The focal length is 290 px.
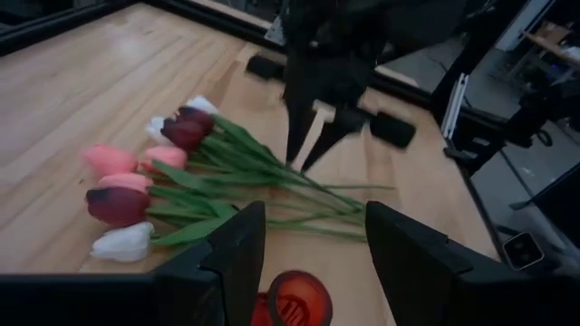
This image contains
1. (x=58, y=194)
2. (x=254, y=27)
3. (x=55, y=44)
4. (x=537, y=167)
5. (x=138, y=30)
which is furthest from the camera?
(x=537, y=167)

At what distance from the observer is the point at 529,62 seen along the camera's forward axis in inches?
166.66

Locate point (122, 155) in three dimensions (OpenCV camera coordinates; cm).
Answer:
(-17.0, -1.0, 29.3)

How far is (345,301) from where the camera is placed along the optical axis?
0.949ft

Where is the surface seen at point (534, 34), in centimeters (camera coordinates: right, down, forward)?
(342.4, -184.9, 410.4)

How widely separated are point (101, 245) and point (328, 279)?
0.210 metres

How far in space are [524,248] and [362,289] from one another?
0.241m

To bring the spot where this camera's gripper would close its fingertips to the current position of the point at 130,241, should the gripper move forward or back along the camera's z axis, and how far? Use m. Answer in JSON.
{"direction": "forward", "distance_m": 0.133}

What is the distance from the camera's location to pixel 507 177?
95.83 inches

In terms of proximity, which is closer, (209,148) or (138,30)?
(209,148)

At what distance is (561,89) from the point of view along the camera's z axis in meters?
0.650

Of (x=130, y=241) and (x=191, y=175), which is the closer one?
(x=130, y=241)

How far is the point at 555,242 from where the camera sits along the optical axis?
1.966 m

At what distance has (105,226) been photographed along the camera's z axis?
10.52 inches

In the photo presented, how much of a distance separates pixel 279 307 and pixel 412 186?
361 millimetres

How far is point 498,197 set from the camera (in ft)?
7.087

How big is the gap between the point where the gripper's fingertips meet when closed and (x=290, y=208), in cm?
24.7

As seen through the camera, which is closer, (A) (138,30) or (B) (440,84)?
(A) (138,30)

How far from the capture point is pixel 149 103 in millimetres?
410

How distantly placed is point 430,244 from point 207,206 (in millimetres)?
251

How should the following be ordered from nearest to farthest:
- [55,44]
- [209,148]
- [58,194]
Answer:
[58,194], [209,148], [55,44]

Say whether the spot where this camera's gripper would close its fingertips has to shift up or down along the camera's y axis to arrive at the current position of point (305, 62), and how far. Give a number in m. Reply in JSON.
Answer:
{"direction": "up", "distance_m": 0.104}

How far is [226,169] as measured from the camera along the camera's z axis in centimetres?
35.0

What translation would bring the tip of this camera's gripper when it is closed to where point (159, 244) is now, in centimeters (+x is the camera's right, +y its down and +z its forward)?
(-12.8, 5.1, 15.0)

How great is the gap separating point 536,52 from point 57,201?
18.326ft

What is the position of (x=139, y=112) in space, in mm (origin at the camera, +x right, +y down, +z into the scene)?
(-204, -71, 390)

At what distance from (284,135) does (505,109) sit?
410.2cm
